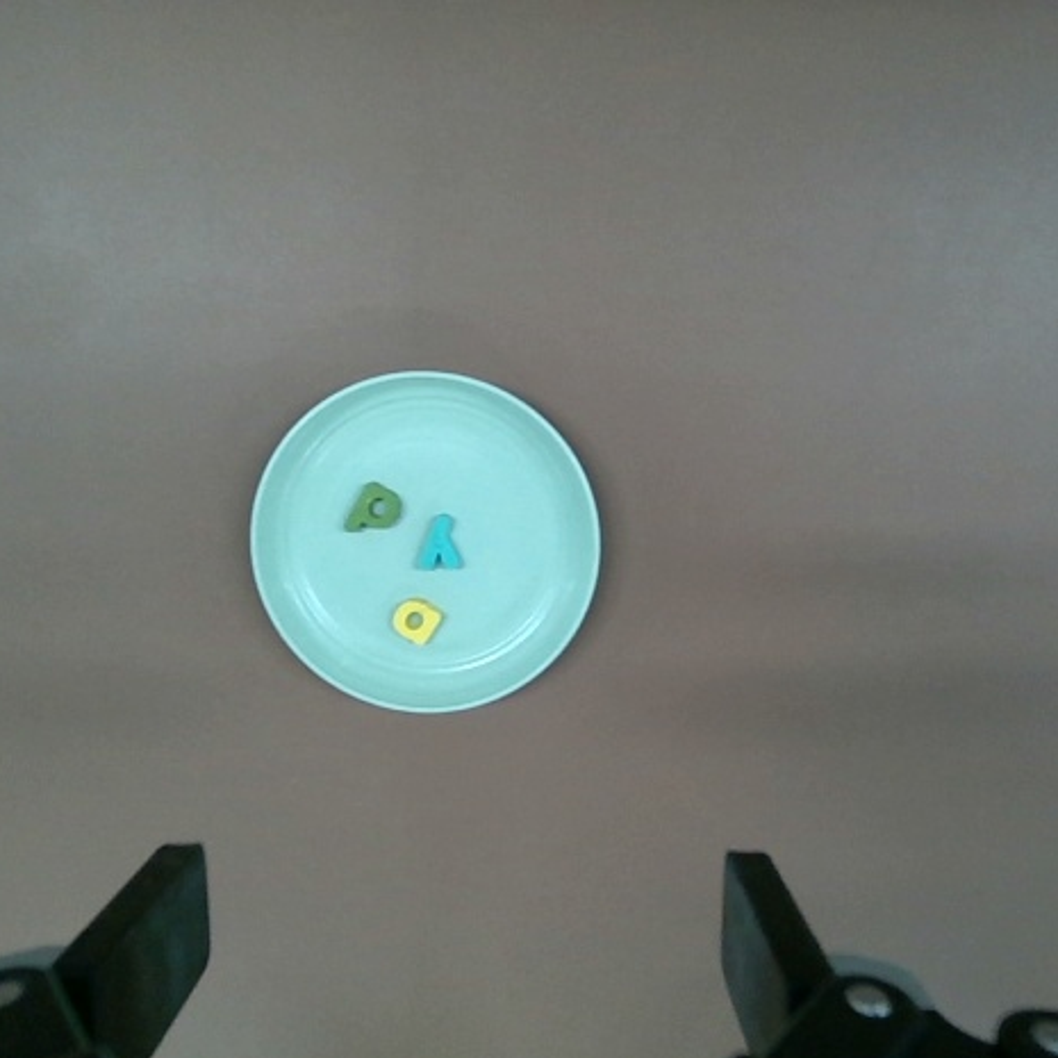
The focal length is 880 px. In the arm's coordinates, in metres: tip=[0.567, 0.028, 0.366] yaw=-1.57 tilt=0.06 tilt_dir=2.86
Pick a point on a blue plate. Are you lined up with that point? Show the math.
Blue plate: at (451, 444)
Spot straight below the gripper: (516, 546)
Gap right in the picture ≈ -0.037 m
Gap up in the picture ≈ 0.060 m
Picture right, in the arm's axes = (cos(yaw), sin(yaw)) = (cos(-1.57), sin(-1.57)) = (0.001, -1.000)
Picture up, in the arm's axes = (-sin(yaw), cos(yaw)) = (1.000, 0.001)
Move = gap right · picture right + gap up · picture up = -0.037 · (0.001, -1.000) + 0.060 · (1.000, 0.001) = (0.060, 0.037) m
Target = tip + move = (0.567, 0.028) + (0.060, 0.037) = (0.627, 0.065) m
Length of the move = √(0.060² + 0.037²) = 0.070 m
Lined up (within 0.02 m)? 0.070 ≥ 0.02, so no
